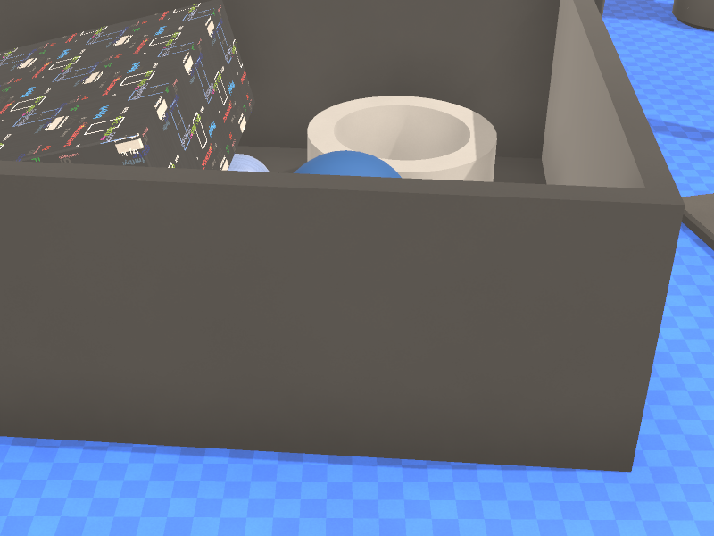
<question>Which is closest to the camera between pixel (234,115) and pixel (146,128)?</question>
<answer>pixel (146,128)</answer>
<question>Looking at this photo, what's the depth of pixel (509,46)?</question>
<answer>62.3 centimetres</answer>
<question>If I drew a straight line from pixel (146,128) to pixel (99,17), how long would it be?</question>
<answer>22.5 centimetres</answer>
<question>Say which is nearer to the lens: pixel (477,253) or pixel (99,17).</question>
<answer>pixel (477,253)</answer>
<question>Give the 3D distance separating pixel (310,329) and pixel (509,46).</question>
<answer>30.3 centimetres</answer>
